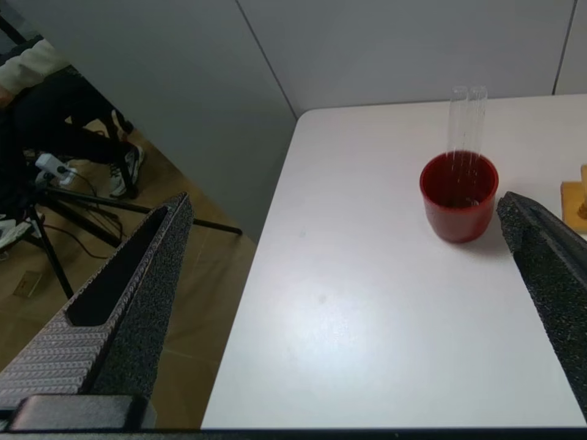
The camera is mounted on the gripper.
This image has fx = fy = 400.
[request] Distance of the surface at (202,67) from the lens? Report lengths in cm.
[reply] 67.7 cm
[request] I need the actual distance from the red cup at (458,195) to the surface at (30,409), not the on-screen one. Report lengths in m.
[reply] 0.501 m
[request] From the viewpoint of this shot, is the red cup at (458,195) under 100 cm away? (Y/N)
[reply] Y
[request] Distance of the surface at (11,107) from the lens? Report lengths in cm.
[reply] 149.7 cm
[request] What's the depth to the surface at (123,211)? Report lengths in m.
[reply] 1.991 m
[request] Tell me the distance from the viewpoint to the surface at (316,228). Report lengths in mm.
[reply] 572 mm
